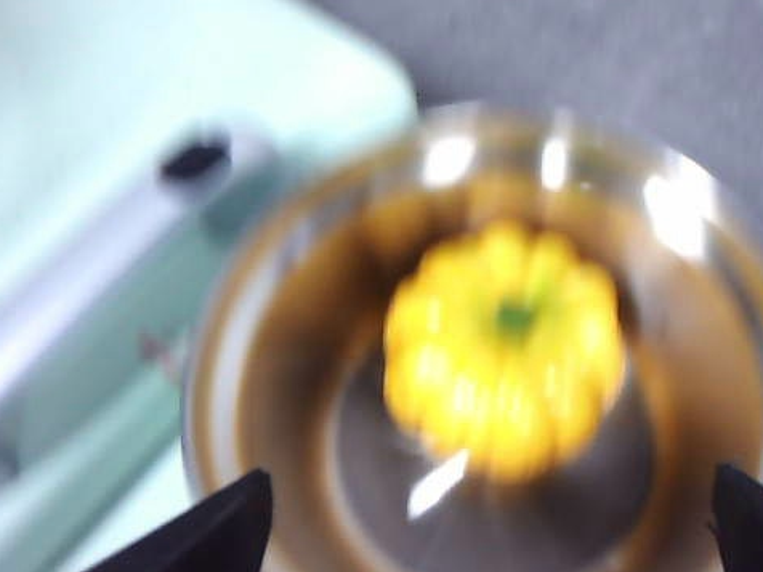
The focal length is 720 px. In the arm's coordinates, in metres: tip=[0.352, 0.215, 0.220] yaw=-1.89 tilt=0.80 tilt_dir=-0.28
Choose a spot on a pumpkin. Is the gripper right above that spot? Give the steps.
Pumpkin: at (502, 345)
Where the gripper would land: (502, 568)
Error right in the picture ≈ 0.000 m
Error up in the picture ≈ 0.060 m
Picture right, in the arm's axes = (cos(yaw), sin(yaw)) = (cos(-1.89), sin(-1.89)) = (-0.314, -0.949)
Picture up, in the arm's axes = (-sin(yaw), cos(yaw)) = (0.949, -0.314)
Move = error right × picture right + error up × picture up = 0.000 × (-0.314, -0.949) + 0.060 × (0.949, -0.314) = (0.057, -0.019) m
Target = tip + move = (0.352, 0.215) + (0.057, -0.019) = (0.409, 0.196) m
Distance to move = √(0.057² + (-0.019)²) = 0.060 m
Lined up (within 0.02 m)? 0.060 ≥ 0.02, so no
